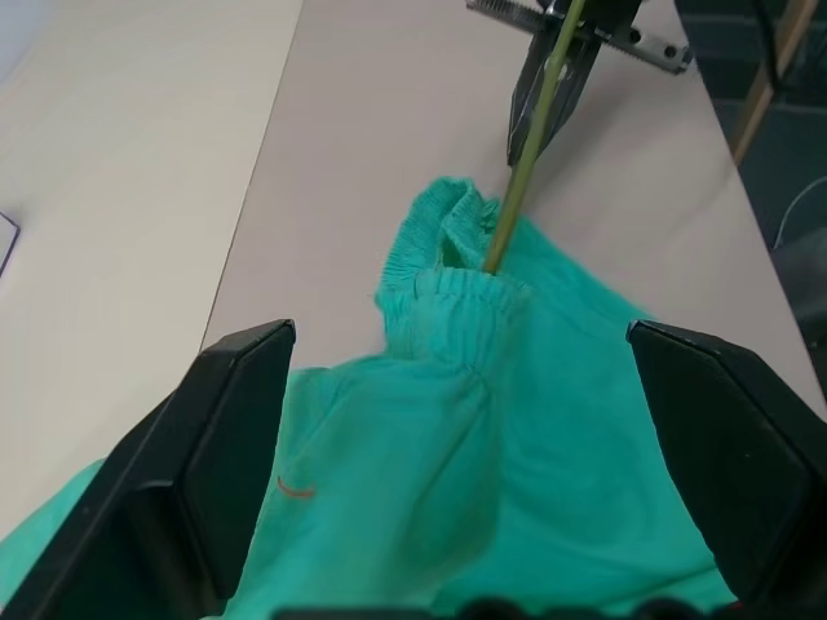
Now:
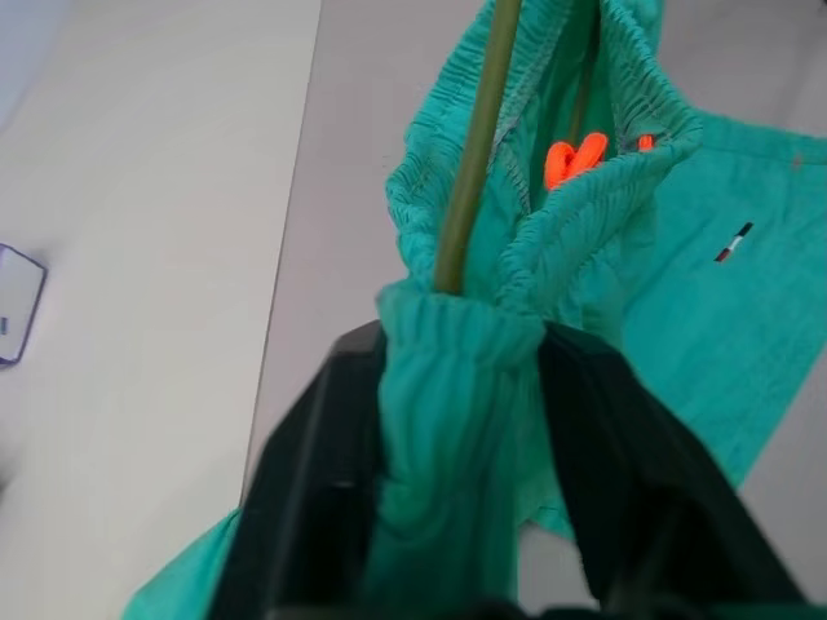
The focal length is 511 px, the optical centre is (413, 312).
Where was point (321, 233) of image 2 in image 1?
[292, 253]
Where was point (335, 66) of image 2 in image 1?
[330, 125]
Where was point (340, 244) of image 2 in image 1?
[306, 264]
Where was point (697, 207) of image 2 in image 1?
[575, 267]
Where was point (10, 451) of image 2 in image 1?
out of view
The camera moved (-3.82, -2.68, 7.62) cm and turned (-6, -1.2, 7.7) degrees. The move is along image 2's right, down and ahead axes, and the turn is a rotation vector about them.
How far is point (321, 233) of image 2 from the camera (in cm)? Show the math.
In image 1: (292, 253)
Lens distortion: small
Without the rotation = (292, 253) rotated by (6, 1.2, -7.7) degrees = (291, 215)
Parallax in x = 291 - 321 = -30 px
Pixels from centre = 291 - 413 = -122 px
Depth = (focal length · move right - pixels from centre · move ahead) / parallax = (511 · (-3.82) - (-122) · 7.62) / (-30) = (-1952.02 - (-929.64)) / (-30) = -1022.38 / (-30) = 34.1 cm
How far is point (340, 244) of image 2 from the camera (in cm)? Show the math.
In image 1: (306, 264)
Lens distortion: small
Without the rotation = (306, 264) rotated by (6, 1.2, -7.7) degrees = (307, 224)
Parallax in x = 307 - 340 = -33 px
Pixels from centre = 307 - 413 = -106 px
Depth = (focal length · move right - pixels from centre · move ahead) / parallax = (511 · (-3.82) - (-106) · 7.62) / (-33) = (-1952.02 - (-807.72)) / (-33) = -1144.3 / (-33) = 34.7 cm
